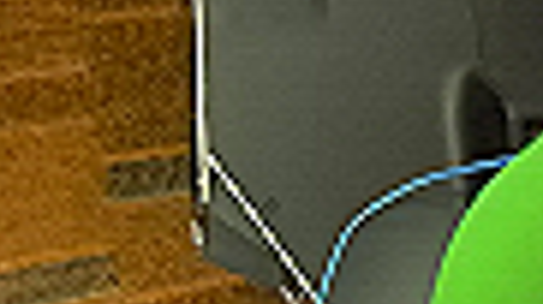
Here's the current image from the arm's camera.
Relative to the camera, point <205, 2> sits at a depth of 434mm.
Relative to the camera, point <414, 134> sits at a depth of 409mm.
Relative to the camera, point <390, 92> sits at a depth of 417mm.
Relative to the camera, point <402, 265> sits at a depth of 387mm.
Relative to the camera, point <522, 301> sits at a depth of 103mm.
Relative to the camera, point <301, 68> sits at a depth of 422mm.
